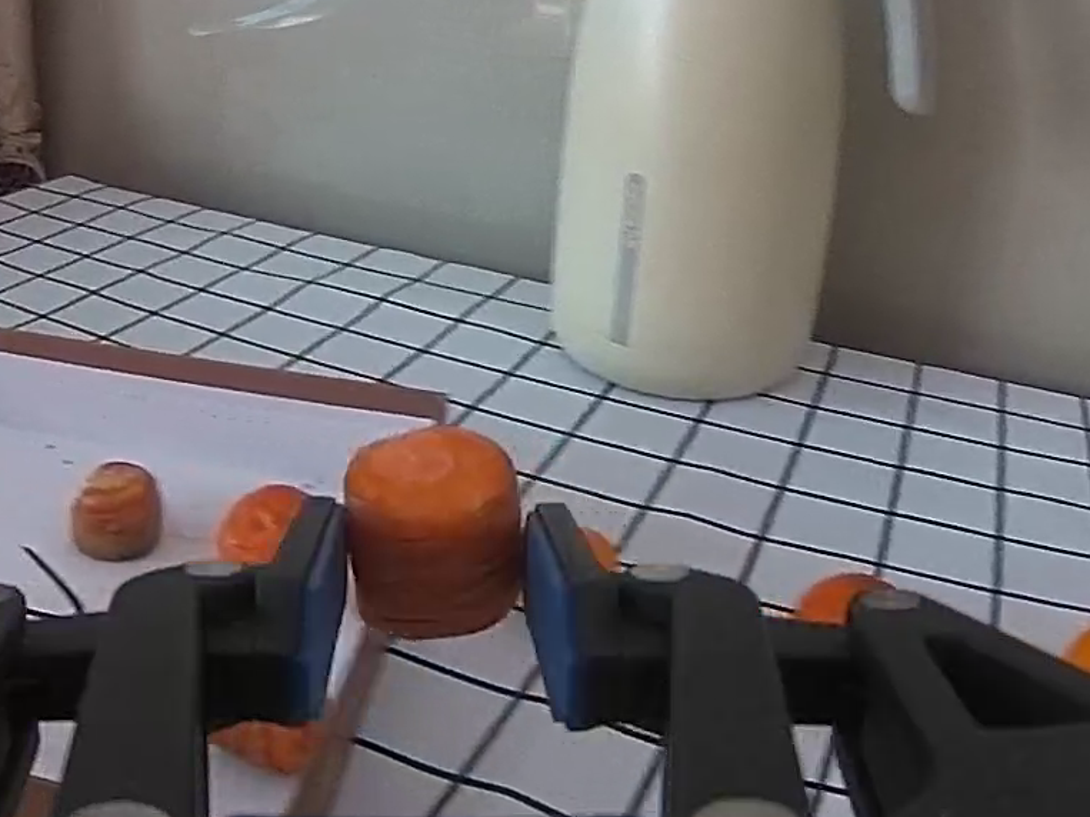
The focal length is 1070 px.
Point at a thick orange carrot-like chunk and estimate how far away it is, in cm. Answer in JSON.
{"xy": [432, 544], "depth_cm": 13.3}
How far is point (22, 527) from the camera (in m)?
0.366
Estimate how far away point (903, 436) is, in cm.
46.1
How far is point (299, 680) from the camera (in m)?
0.093
